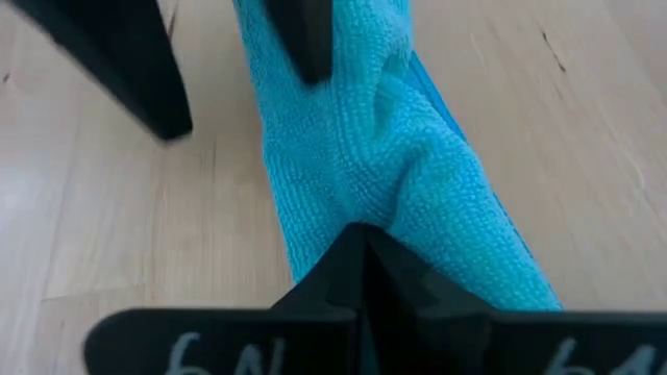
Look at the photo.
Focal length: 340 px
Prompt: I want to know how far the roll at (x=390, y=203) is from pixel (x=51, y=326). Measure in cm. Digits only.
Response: 12.9

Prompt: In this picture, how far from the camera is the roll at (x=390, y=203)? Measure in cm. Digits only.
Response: 10.0

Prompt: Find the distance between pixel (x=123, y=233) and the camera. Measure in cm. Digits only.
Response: 12.9

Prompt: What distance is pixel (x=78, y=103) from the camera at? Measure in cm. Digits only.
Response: 15.6

